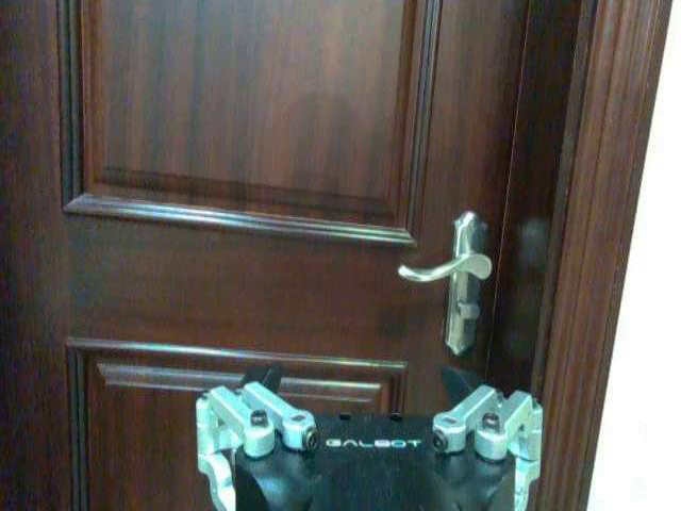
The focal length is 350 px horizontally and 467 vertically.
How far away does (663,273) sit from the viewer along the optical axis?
1.127ft

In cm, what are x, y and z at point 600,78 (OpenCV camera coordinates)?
(21.9, -11.6, 29.3)

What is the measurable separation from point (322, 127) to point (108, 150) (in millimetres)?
227

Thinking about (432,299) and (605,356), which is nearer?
(605,356)

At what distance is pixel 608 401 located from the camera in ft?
1.174

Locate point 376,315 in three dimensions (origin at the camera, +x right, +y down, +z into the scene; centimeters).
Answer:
(3.7, 4.8, 40.4)

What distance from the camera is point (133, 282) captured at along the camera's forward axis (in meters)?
0.380

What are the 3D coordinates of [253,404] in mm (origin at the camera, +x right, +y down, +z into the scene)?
(-37, 44, 142)

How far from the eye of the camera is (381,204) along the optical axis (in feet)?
1.282

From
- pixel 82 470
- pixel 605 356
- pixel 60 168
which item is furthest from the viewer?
pixel 82 470

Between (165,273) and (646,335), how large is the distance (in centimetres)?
50.9

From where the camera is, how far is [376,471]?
0.110m

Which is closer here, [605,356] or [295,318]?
[605,356]

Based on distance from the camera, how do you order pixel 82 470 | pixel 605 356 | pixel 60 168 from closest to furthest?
pixel 605 356, pixel 60 168, pixel 82 470

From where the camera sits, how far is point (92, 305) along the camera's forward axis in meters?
0.380

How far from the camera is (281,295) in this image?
0.394 metres

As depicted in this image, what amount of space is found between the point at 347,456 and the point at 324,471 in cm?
1.1

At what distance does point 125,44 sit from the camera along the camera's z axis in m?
0.351

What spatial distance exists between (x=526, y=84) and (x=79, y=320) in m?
0.523

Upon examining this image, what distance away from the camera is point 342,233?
1.280 ft

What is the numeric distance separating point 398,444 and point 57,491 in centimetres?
47.9

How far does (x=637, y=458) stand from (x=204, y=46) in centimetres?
56.1
